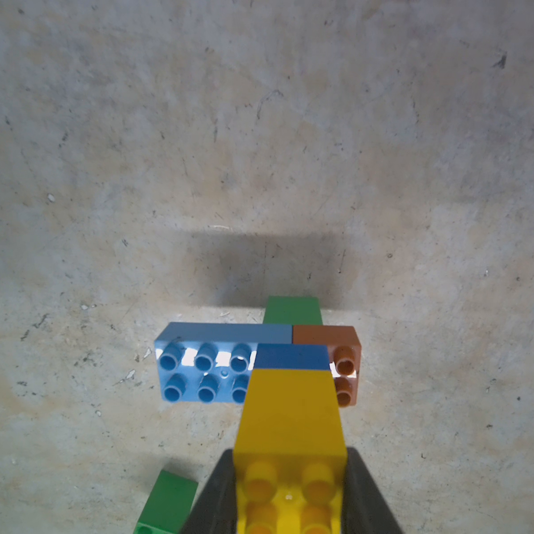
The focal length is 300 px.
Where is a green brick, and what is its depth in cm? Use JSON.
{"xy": [287, 310], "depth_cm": 17.4}
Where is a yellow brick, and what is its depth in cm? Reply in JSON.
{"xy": [290, 455], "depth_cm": 8.4}
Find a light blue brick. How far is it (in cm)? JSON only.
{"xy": [204, 381], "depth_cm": 14.0}
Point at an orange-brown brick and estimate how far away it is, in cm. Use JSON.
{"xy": [337, 338], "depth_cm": 14.4}
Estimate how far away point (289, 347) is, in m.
0.14
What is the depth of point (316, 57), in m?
0.15
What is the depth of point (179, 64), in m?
0.15
